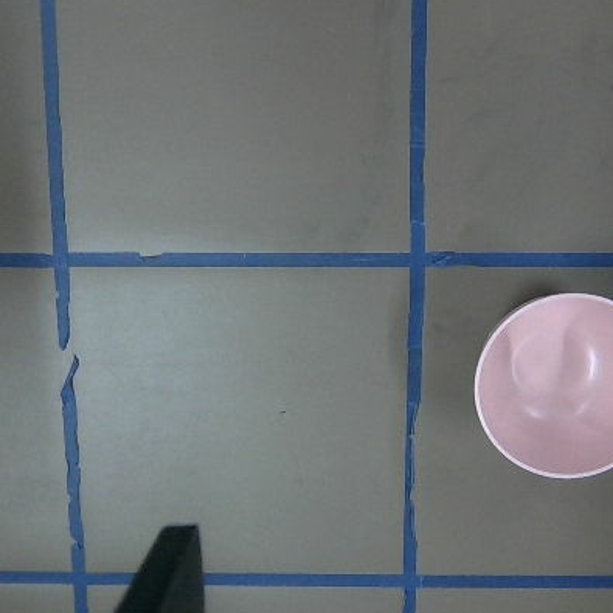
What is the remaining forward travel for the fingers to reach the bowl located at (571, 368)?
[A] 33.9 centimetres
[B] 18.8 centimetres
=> [A] 33.9 centimetres
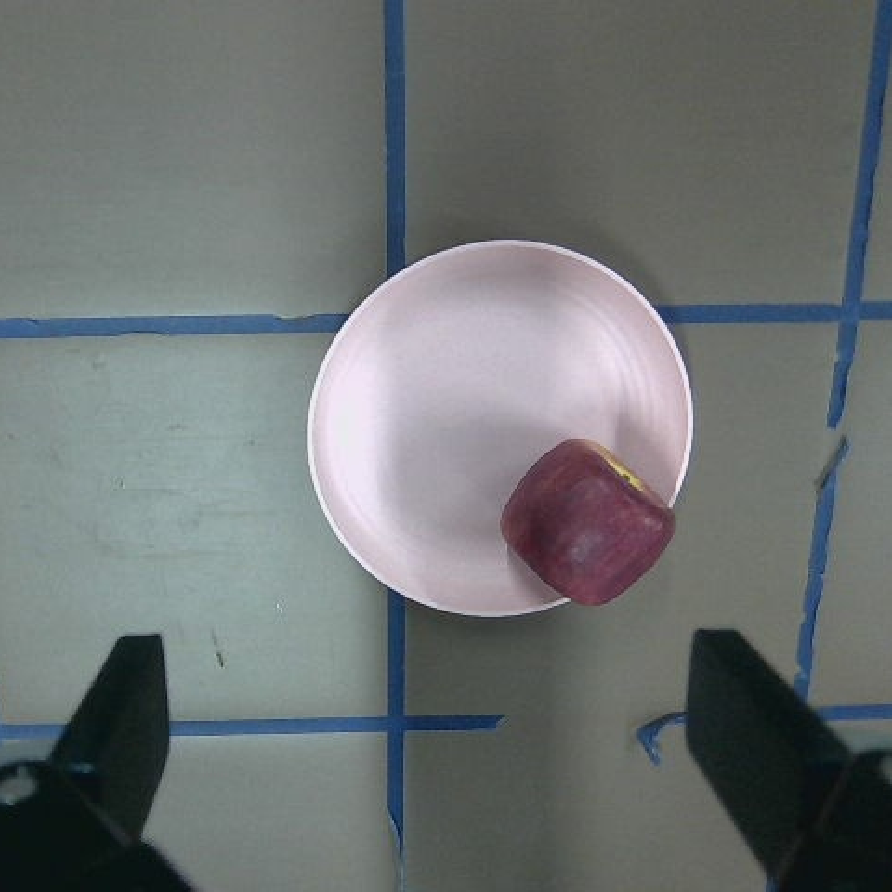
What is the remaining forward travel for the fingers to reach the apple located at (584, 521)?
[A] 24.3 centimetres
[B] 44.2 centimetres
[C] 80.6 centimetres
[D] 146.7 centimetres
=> [A] 24.3 centimetres
